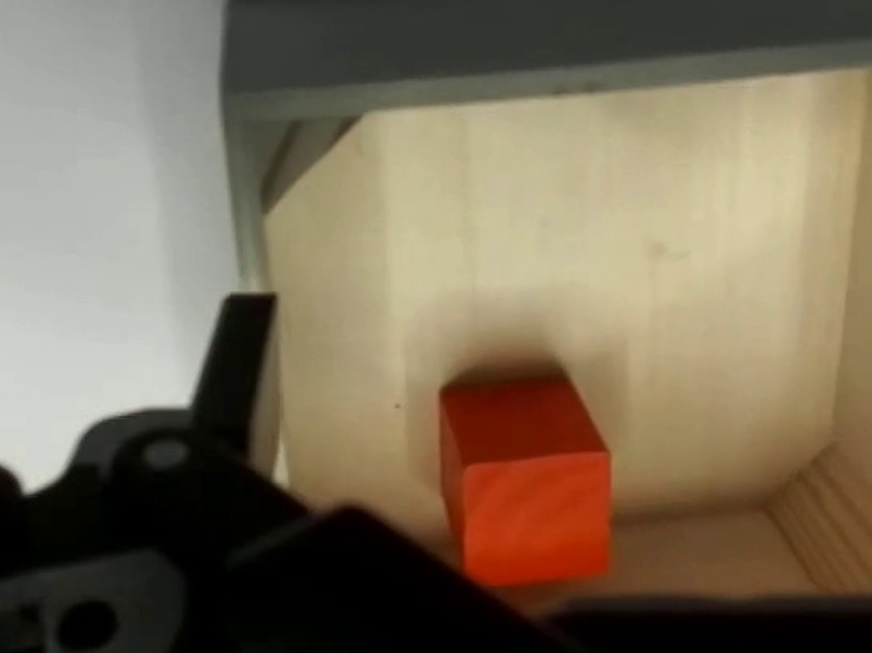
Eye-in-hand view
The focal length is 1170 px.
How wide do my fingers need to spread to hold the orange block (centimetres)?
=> About 3.4 centimetres, judging by the image.
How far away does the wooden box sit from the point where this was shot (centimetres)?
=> About 18.4 centimetres.
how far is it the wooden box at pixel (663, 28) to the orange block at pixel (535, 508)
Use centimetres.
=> About 10.3 centimetres.
